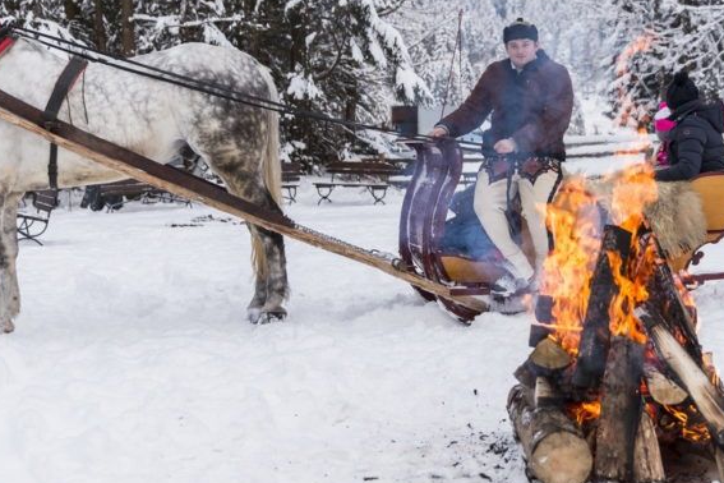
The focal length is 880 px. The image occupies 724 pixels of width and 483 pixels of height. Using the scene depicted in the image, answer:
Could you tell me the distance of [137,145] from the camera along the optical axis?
21.0 ft

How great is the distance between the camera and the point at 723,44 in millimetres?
26163

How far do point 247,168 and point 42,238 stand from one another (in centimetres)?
642

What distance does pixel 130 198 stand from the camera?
57.3ft

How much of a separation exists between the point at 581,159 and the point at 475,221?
18127 mm

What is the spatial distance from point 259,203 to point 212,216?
7.87 m

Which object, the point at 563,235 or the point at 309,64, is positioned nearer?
the point at 563,235

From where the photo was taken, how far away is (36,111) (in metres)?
5.89

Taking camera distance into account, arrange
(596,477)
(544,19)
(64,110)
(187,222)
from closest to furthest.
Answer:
1. (596,477)
2. (64,110)
3. (187,222)
4. (544,19)

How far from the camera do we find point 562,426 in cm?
352

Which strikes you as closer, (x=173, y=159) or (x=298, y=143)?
(x=173, y=159)

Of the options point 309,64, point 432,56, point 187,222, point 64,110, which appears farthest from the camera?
point 432,56

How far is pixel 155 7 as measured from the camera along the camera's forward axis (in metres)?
17.4

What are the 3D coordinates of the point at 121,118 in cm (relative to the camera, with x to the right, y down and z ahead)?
(-167, -87, 629)

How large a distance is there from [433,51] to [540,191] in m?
26.4

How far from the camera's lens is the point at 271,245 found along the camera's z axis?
6.73 metres

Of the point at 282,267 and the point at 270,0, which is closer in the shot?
the point at 282,267

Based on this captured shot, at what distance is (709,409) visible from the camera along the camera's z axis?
11.3 feet

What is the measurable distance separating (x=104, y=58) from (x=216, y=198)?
1449 mm

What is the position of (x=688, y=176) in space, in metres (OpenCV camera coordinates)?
(2.14, -0.42, 5.54)

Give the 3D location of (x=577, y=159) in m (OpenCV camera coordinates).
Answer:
(5.87, -2.23, 23.32)

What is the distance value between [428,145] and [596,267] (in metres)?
2.72

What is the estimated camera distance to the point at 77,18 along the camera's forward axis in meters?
19.1
